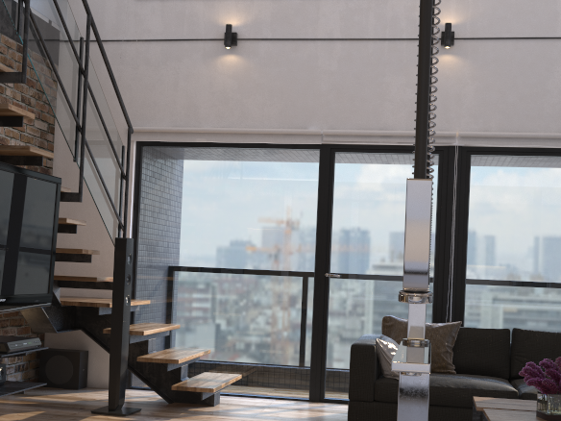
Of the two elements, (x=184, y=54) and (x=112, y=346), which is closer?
(x=112, y=346)

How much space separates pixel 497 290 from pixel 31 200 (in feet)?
11.8

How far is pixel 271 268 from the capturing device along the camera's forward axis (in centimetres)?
684

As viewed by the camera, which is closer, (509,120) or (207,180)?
(509,120)

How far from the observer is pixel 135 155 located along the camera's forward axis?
7089 millimetres

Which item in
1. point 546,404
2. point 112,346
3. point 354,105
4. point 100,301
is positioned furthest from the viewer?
point 354,105

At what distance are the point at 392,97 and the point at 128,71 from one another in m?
2.18

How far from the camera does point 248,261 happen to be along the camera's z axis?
687cm

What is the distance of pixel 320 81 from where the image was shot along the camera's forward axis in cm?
681

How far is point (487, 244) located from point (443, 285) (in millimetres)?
468

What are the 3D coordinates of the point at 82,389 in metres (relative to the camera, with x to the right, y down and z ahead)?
(-1.60, 1.44, 6.80)

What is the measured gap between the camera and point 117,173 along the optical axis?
19.6 ft

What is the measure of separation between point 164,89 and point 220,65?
0.50 metres

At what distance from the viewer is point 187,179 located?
23.0 ft

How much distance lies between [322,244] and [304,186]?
487 mm

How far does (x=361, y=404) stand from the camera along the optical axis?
536 cm

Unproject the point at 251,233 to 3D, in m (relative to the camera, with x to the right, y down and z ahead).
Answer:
(-0.24, 0.18, 6.89)

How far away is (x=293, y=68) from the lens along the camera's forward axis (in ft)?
22.5

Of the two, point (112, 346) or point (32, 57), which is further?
point (112, 346)

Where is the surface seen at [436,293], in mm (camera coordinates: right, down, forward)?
(1214, 646, 6588)

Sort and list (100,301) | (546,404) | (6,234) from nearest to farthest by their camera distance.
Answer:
(546,404) → (6,234) → (100,301)

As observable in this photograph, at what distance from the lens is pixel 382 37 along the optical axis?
22.2 feet

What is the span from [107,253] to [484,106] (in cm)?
324
